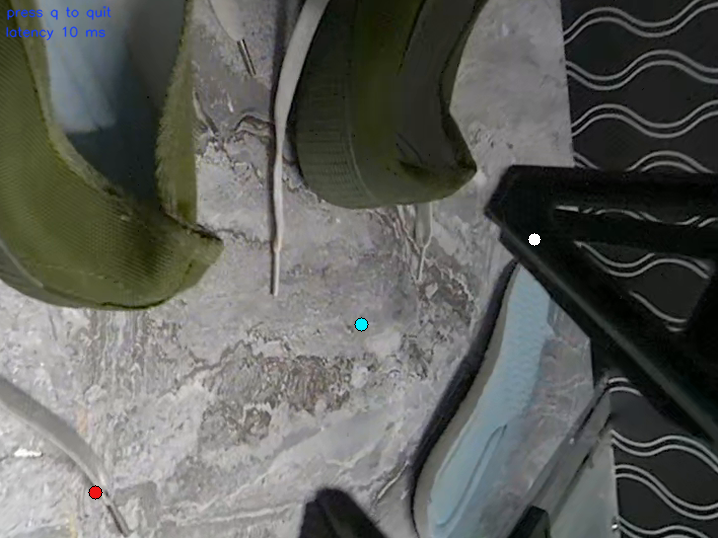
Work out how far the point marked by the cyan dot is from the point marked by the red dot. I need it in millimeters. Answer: Around 188 mm
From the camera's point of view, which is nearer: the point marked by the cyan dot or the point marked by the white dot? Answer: The point marked by the white dot
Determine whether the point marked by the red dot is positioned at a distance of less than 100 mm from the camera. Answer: No
